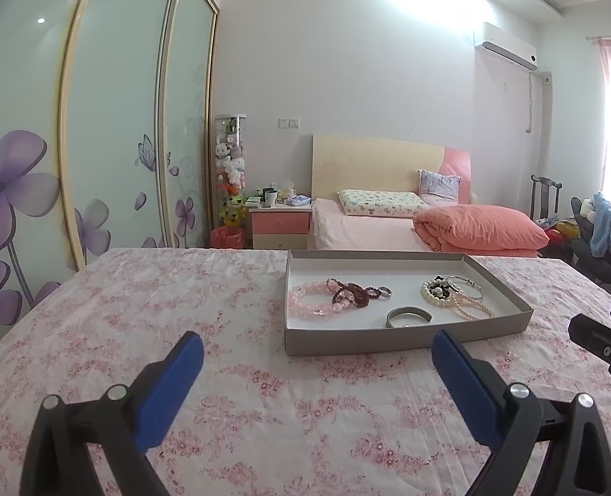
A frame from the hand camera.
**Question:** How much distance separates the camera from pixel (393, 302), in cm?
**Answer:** Approx. 36.7 centimeters.

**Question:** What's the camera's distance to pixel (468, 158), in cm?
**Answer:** Approx. 219.6 centimeters.

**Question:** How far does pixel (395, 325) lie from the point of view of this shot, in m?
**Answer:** Approx. 0.318 meters.

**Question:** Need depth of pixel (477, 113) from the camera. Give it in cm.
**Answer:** Approx. 211.1 centimeters.

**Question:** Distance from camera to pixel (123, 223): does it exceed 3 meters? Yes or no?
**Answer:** No.

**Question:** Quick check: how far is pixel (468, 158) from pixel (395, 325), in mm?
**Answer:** Approx. 2542 millimeters.

